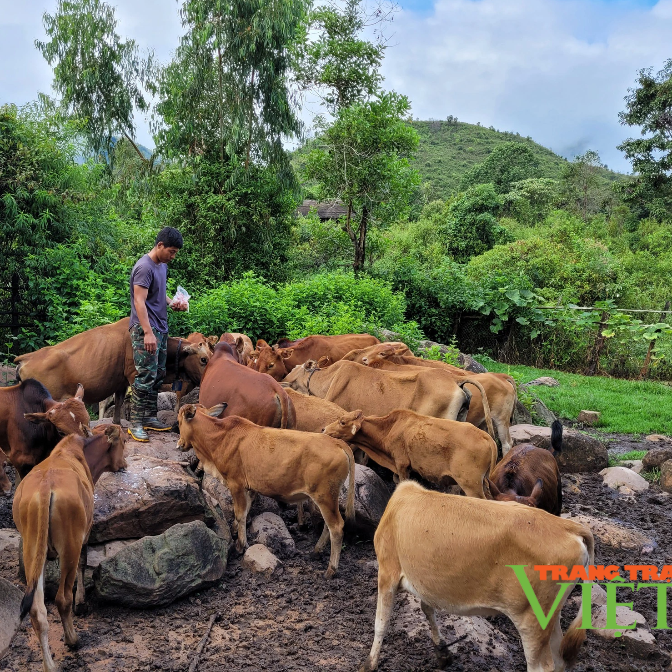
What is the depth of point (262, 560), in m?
5.06
